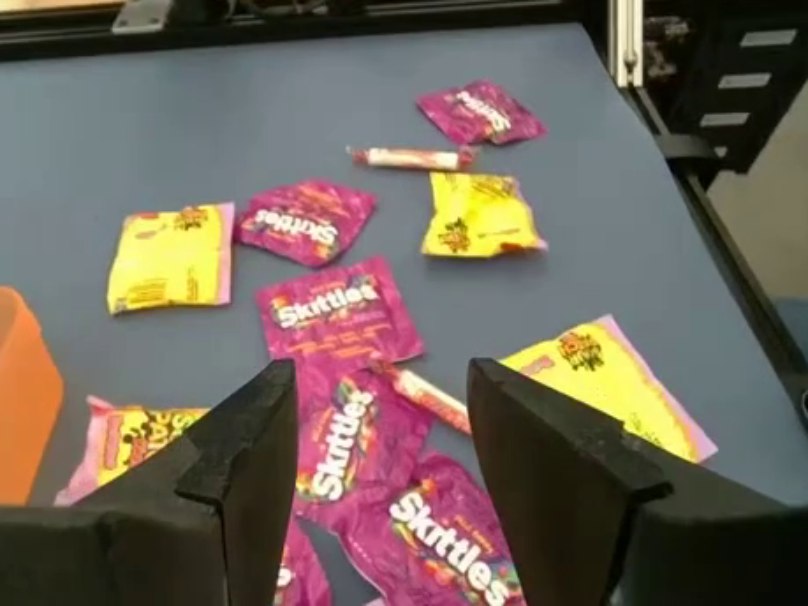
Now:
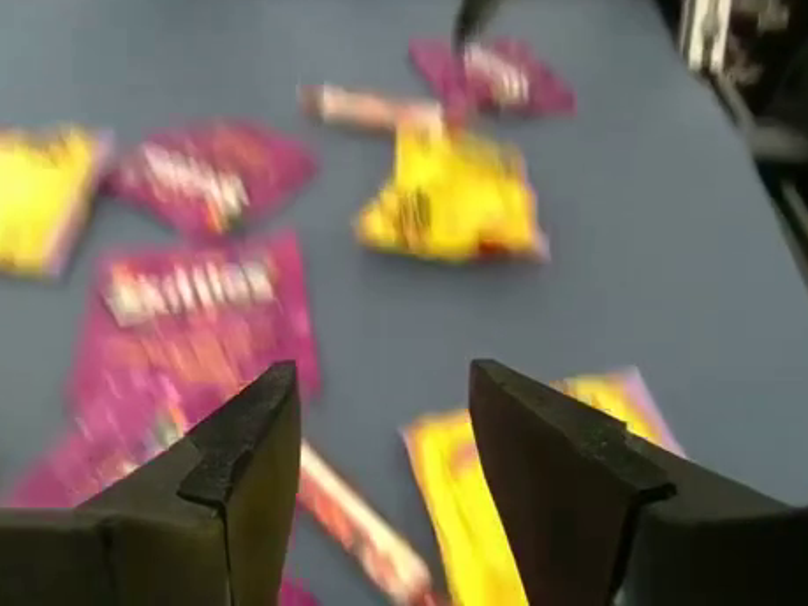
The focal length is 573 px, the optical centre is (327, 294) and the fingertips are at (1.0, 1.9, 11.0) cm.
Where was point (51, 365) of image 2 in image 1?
[250, 359]
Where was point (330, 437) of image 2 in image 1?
[441, 379]
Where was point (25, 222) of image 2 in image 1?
[196, 271]
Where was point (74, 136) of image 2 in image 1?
[206, 208]
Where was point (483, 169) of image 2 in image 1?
[494, 198]
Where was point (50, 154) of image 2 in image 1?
[195, 223]
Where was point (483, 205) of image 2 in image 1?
[500, 224]
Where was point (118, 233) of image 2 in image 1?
[257, 270]
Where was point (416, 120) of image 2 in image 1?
[439, 163]
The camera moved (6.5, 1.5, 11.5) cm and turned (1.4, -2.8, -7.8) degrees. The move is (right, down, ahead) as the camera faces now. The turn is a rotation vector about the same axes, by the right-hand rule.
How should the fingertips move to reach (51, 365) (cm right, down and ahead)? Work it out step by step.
Match in image 1: (250, 359)
Lens distortion: small
Corrected for the turn = (250, 359) rotated by (-1.4, 2.8, 7.8) degrees = (269, 364)
Shift in x = 269 - 51 = 218 px
Pixels from centre = 269 - 327 = -58 px
Depth = (focal length * move right - pixels from centre * move ahead) / shift = (573 * 6.5 - (-58) * 11.5) / 218 = (3724.5 - (-667)) / 218 = 4391.5 / 218 = 20.1 cm
Right of the camera = (x - centre x) * depth / focal length = (51 - 327) * 20.1 / 573 = -9.7 cm
Down from the camera = (y - centre y) * depth / focal length = (365 - 294) * 20.1 / 573 = 2.5 cm
From the fingertips = (right, down, depth) - fingertips = (-9.7, 2.5, 20.1) - (1.0, 1.9, 11.0) = (-10.7, 0.6, 9.1) cm
Would closing now pinch that exact spot? no
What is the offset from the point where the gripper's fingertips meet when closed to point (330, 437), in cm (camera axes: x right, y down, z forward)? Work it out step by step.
Match in image 1: (441, 379)
Lens distortion: small
Corrected for the turn = (441, 379) rotated by (-1.4, 2.8, 7.8) degrees = (457, 411)
Shift in x = 457 - 330 = 127 px
Pixels from centre = 457 - 327 = 130 px
Depth = (focal length * move right - pixels from centre * move ahead) / shift = (573 * 6.5 - 130 * 11.5) / 127 = (3724.5 - 1495) / 127 = 2229.5 / 127 = 17.6 cm
Right of the camera = (x - centre x) * depth / focal length = (330 - 327) * 17.6 / 573 = 0.1 cm
Down from the camera = (y - centre y) * depth / focal length = (437 - 294) * 17.6 / 573 = 4.4 cm
From the fingertips = (right, down, depth) - fingertips = (0.1, 4.4, 17.6) - (1.0, 1.9, 11.0) = (-0.9, 2.5, 6.6) cm
Would closing now pinch that exact spot? no
